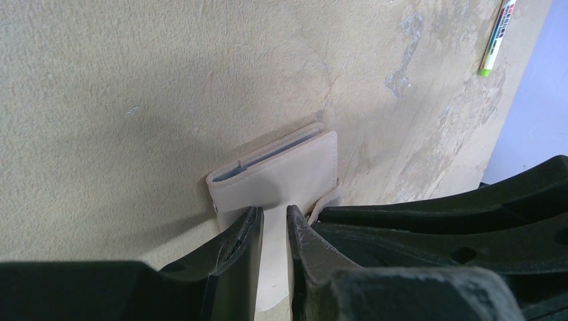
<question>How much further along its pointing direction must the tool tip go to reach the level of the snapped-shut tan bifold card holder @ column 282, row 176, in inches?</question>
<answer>0.6</answer>
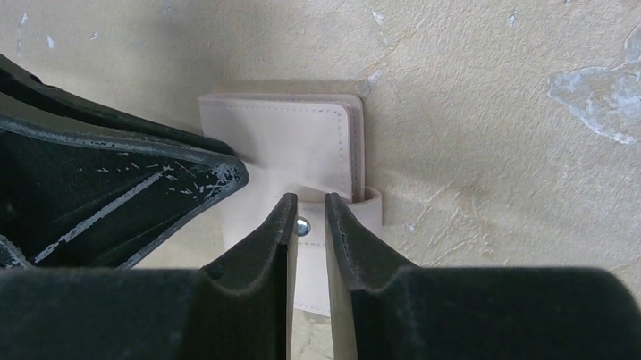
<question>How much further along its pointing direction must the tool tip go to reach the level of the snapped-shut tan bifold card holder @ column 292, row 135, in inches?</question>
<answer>1.1</answer>
